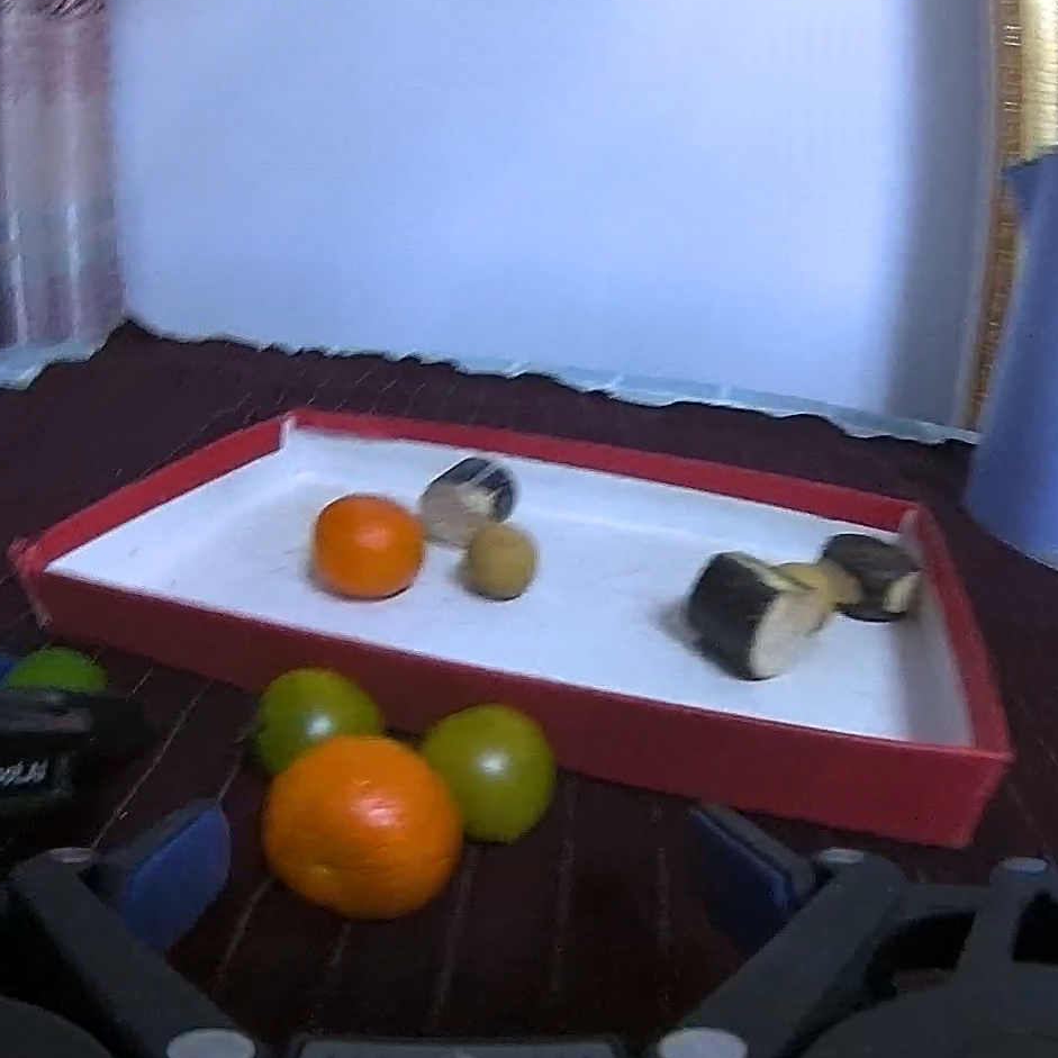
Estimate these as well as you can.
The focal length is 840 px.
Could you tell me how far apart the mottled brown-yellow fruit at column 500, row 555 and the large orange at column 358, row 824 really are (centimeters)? 15.9 cm.
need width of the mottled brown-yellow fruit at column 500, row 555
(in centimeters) 2.7 cm.
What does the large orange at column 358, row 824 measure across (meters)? 0.043 m.
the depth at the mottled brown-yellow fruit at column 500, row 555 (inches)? 12.2 in.
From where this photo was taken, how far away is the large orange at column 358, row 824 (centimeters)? 16.9 cm.
